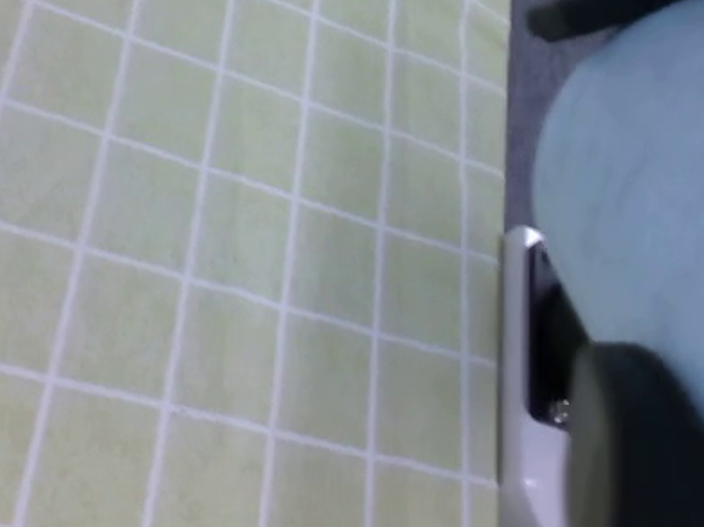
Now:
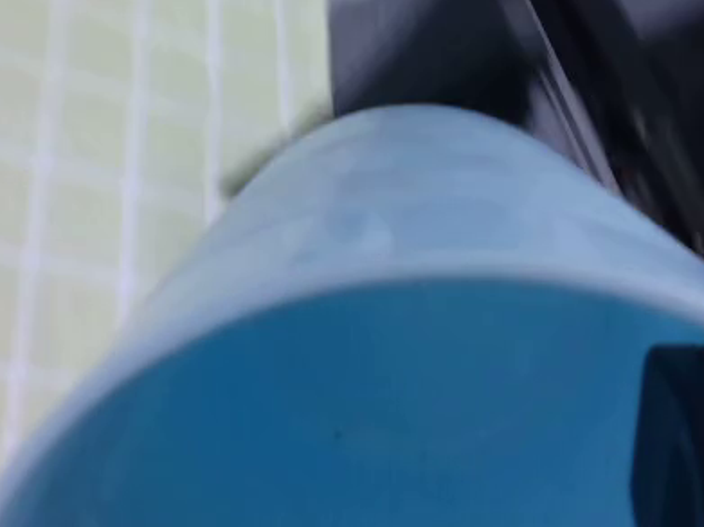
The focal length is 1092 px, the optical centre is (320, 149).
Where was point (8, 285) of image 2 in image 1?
[203, 98]
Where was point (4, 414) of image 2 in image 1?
[197, 213]
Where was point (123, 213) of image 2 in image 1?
[310, 47]
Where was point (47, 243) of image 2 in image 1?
[240, 66]
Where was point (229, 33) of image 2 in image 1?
out of view
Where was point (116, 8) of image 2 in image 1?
out of view
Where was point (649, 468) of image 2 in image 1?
on the gripper
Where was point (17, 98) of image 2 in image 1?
out of view
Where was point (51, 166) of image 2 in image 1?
out of view
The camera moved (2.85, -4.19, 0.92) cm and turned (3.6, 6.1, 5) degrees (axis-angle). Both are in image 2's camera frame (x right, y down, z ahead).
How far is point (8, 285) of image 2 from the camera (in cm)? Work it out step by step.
Same point in image 1: (203, 98)
Lens distortion: small
With the camera's turn undone = (203, 98) rotated by (-3.6, -6.1, -5) degrees = (83, 182)
Disparity in y = 182 - 285 = -103 px
Pixels from centre = 182 - 149 = 33 px
Depth = (focal length * move down - pixels from centre * move ahead) / disparity = (1092 * (-4.19) - 33 * 0.92) / (-103) = (-4575.48 - 30.36) / (-103) = -4605.84 / (-103) = 44.7 cm
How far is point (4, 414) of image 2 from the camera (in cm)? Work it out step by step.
Same point in image 1: (197, 213)
Lens distortion: small
With the camera's turn undone = (197, 213) rotated by (-3.6, -6.1, -5) degrees = (86, 300)
Disparity in y = 300 - 414 = -114 px
Pixels from centre = 300 - 149 = 151 px
Depth = (focal length * move down - pixels from centre * move ahead) / disparity = (1092 * (-4.19) - 151 * 0.92) / (-114) = (-4575.48 - 138.92) / (-114) = -4714.4 / (-114) = 41.4 cm
